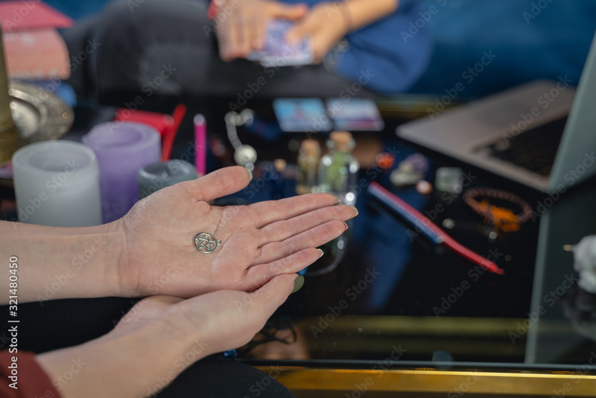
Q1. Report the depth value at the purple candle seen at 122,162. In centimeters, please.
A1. 66.5

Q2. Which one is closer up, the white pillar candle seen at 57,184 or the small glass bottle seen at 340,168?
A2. white pillar candle

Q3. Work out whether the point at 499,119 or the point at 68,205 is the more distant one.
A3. point at 499,119

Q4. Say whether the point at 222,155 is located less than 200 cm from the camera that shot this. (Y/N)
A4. Y

